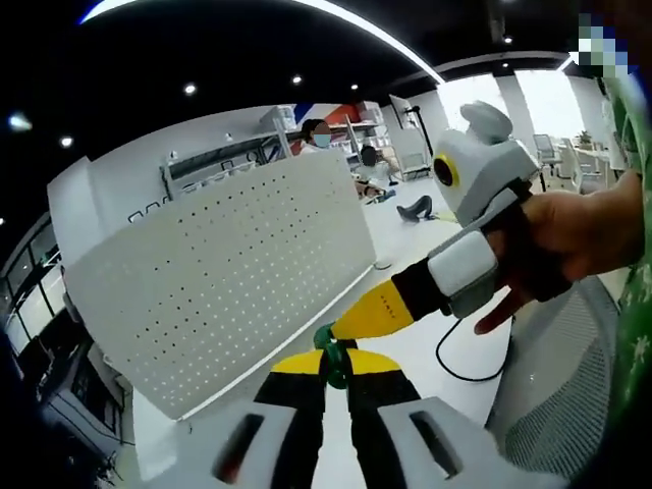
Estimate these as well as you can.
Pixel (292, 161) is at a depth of 44.9 centimeters.
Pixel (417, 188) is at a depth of 151.8 centimeters.
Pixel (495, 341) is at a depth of 25.6 centimeters.
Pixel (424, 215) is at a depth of 90.8 centimeters.
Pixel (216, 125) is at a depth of 236.5 centimeters.
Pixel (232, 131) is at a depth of 254.7 centimeters.
